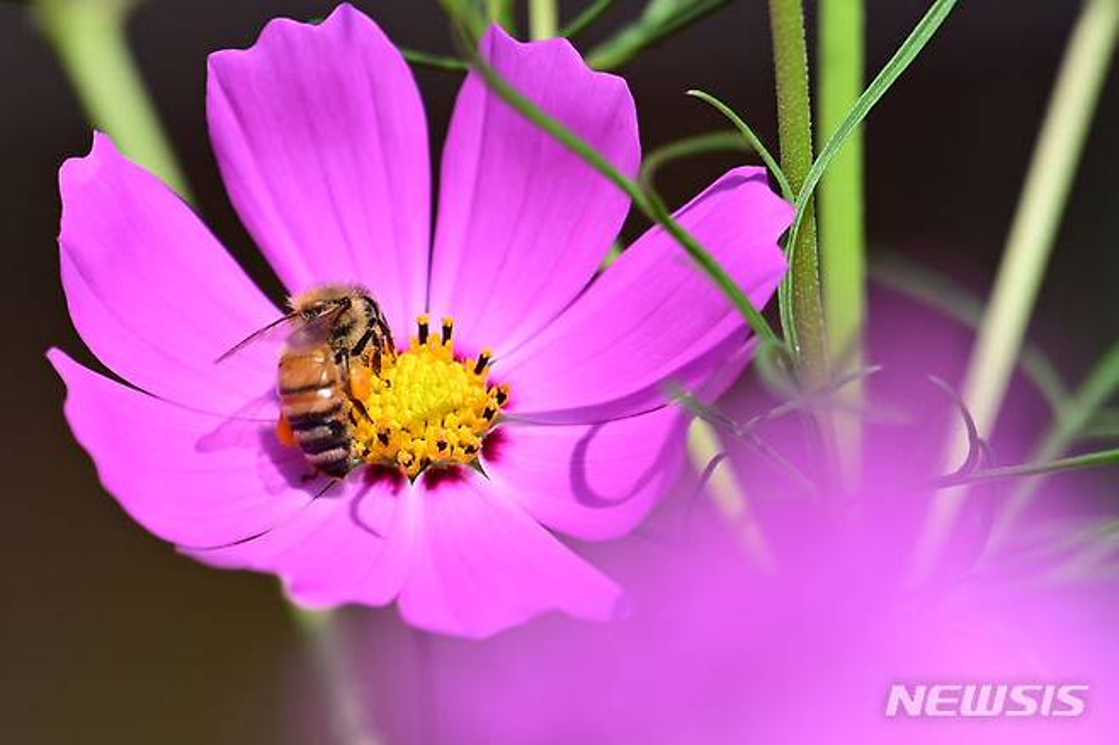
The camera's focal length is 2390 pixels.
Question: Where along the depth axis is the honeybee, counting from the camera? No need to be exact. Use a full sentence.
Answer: The estimated depth of the honeybee from the camera is 18 centimeters.

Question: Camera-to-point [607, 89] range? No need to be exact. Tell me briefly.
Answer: The depth of point [607, 89] is 15 centimeters.

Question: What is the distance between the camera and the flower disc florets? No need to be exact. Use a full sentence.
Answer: Judging by eye, the flower disc florets are 19 centimeters from the camera.

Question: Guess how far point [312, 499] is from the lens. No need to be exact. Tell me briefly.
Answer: Measured from the camera, point [312, 499] is 17 centimeters away.

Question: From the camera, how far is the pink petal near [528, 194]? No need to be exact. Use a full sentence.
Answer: Judging by eye, the pink petal near [528, 194] is 17 centimeters from the camera.

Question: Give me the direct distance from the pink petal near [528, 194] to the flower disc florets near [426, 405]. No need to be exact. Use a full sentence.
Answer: Measured point to point, the pink petal near [528, 194] and the flower disc florets near [426, 405] are 3 centimeters apart.

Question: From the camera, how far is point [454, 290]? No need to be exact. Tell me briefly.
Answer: Point [454, 290] sits 19 centimeters from the camera.

